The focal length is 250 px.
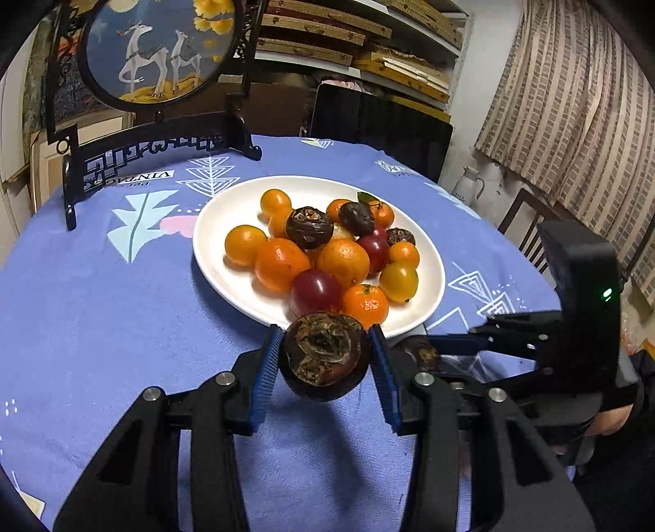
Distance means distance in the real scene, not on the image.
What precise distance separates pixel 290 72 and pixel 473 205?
1376 millimetres

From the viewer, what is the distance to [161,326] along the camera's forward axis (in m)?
0.162

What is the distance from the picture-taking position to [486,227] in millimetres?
449

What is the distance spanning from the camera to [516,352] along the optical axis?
14.2 centimetres

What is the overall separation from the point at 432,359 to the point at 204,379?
0.535ft

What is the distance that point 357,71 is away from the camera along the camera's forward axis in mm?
1056

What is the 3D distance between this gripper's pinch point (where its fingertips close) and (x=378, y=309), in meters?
0.067

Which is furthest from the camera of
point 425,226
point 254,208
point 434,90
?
point 434,90

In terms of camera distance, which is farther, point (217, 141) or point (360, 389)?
point (217, 141)

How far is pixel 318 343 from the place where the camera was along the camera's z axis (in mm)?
107

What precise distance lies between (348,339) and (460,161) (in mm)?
1801

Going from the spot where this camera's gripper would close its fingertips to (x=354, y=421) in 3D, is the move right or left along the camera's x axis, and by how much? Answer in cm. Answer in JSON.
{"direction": "right", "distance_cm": 2.1}

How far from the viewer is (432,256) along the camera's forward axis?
266 millimetres

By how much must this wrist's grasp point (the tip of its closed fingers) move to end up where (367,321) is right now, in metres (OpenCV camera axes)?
(0.032, 0.003, 0.049)

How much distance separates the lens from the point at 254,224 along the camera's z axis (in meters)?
0.273

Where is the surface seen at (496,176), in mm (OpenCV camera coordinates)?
(1092, -587, 1243)

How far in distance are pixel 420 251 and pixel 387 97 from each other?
1.442 metres

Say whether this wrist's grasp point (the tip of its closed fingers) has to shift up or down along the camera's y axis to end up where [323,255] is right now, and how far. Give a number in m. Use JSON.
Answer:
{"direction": "up", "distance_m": 0.046}

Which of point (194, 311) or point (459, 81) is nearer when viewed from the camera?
point (194, 311)

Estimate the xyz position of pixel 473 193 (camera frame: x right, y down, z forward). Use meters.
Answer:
(0.922, -0.468, 1.307)

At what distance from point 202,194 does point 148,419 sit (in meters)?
0.330

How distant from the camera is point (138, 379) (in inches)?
4.94

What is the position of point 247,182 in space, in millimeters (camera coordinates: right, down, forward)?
(-95, -108, 289)

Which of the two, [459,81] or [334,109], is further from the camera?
[459,81]

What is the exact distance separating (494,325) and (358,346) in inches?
5.72

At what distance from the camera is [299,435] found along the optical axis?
0.433 feet

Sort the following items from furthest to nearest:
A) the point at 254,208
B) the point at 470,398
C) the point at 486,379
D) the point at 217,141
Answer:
the point at 217,141
the point at 254,208
the point at 486,379
the point at 470,398
